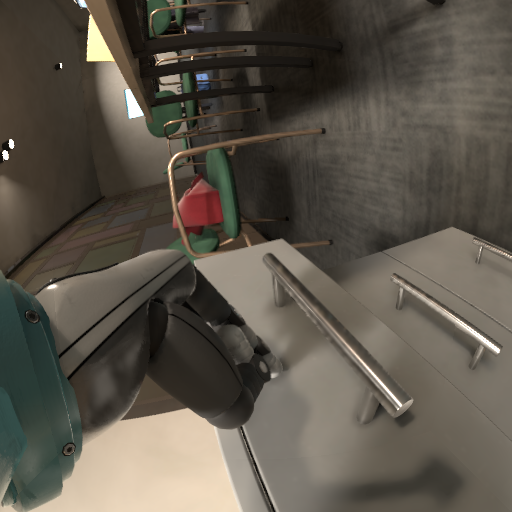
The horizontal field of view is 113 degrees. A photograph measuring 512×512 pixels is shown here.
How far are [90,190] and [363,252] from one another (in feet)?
22.697

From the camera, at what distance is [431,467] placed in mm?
78

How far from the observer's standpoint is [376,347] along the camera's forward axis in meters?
0.165

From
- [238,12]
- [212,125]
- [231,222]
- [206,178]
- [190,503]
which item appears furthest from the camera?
[206,178]

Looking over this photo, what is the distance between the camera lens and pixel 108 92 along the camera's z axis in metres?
5.533

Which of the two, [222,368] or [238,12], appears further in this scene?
[238,12]

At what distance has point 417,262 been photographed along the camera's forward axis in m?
0.391

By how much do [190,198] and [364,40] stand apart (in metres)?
0.923

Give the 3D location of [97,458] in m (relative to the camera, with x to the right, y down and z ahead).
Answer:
(-0.519, 0.663, 0.549)

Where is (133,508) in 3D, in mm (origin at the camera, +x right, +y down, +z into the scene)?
(-341, 703, 413)

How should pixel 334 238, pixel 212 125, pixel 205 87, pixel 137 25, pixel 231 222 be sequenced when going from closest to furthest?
pixel 137 25
pixel 231 222
pixel 334 238
pixel 205 87
pixel 212 125

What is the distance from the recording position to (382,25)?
0.486 m

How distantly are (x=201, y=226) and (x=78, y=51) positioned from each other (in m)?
8.208

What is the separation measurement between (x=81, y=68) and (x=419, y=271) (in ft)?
29.198

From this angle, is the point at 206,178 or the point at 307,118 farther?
the point at 206,178

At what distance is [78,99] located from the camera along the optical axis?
16.162 ft

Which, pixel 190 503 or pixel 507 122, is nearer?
pixel 507 122

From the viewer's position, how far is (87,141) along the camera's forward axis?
569.2cm

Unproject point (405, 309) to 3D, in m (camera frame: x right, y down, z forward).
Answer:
(0.195, 0.070, 0.294)

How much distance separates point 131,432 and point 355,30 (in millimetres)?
1551

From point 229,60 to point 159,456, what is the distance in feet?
4.545

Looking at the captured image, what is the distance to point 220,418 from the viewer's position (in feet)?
0.280

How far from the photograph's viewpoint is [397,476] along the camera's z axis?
3.17 inches
